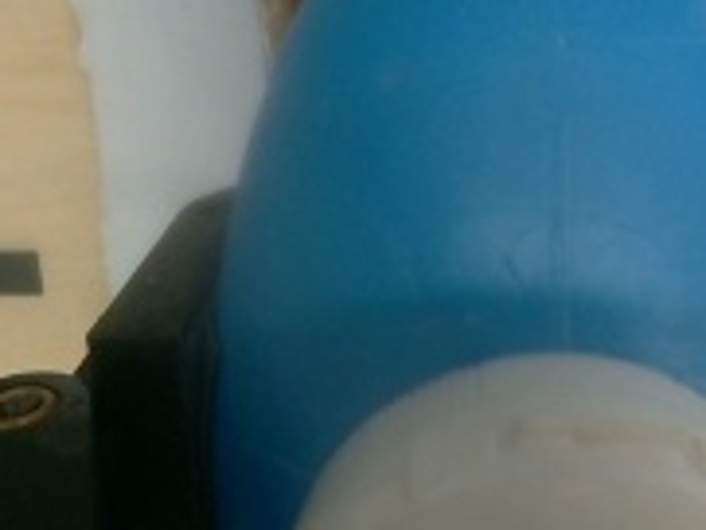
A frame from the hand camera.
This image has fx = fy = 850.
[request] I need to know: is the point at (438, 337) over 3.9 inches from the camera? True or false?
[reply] False.
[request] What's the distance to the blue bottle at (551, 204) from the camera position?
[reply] About 69 millimeters.
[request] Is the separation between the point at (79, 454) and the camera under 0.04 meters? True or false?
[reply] False.
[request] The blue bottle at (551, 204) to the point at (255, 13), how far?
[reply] About 299 millimeters.
